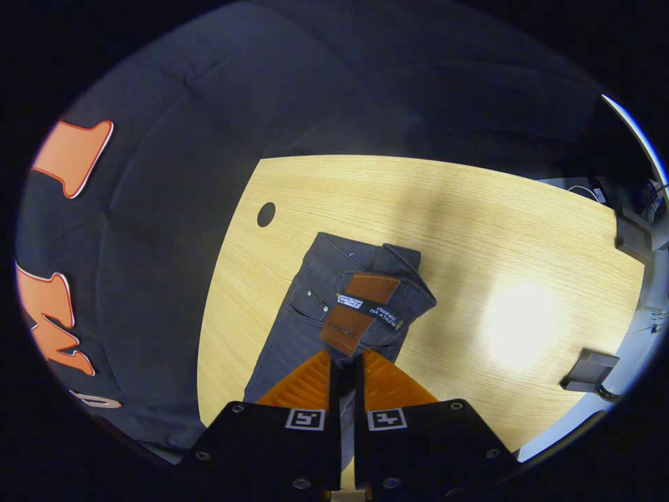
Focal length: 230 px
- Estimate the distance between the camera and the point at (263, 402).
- about 2.9 in
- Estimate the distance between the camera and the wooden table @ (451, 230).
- about 9.4 in
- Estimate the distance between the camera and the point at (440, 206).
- about 9.9 in
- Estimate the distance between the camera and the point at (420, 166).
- about 11.1 in
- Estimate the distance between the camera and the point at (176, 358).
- about 16.7 in
